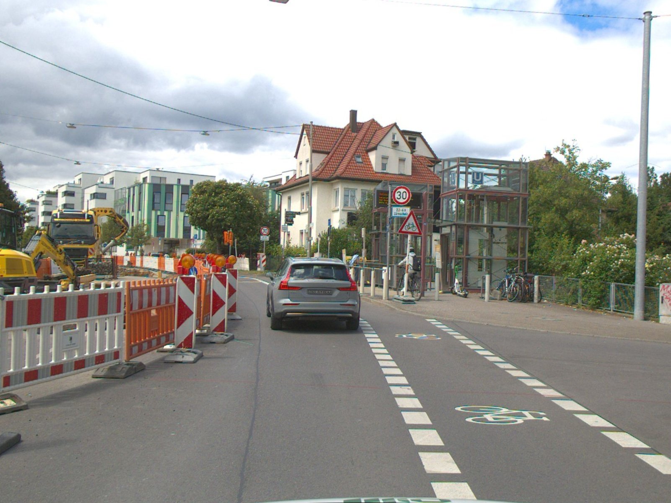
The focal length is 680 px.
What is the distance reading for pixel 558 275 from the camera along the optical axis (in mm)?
22659

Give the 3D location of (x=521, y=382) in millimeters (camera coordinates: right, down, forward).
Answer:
(2364, 1593, 8534)

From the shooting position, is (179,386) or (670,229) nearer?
(179,386)

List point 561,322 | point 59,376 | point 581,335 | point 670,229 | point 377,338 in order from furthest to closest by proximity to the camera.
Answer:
point 670,229, point 561,322, point 581,335, point 377,338, point 59,376

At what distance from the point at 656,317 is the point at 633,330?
3.72 m

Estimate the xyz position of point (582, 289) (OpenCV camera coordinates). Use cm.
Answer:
(812, 119, 2196)

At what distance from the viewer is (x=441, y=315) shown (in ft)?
59.2

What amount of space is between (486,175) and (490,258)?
3088mm

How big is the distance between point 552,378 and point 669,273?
43.8 ft

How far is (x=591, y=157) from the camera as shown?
127 feet

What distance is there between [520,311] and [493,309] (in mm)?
817

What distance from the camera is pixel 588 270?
2144 centimetres

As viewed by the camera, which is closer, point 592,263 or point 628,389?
point 628,389

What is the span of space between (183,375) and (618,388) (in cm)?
544

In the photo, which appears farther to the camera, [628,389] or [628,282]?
[628,282]

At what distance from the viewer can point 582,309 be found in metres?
21.2

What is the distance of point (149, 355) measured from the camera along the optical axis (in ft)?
33.1

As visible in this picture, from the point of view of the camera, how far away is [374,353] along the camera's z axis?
10.9 meters

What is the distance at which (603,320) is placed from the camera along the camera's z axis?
59.6ft

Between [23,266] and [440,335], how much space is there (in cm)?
1014

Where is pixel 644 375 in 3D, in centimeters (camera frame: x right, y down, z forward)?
(438, 167, 944)

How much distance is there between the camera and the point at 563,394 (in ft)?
25.4

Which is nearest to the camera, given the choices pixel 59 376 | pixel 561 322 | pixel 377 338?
pixel 59 376
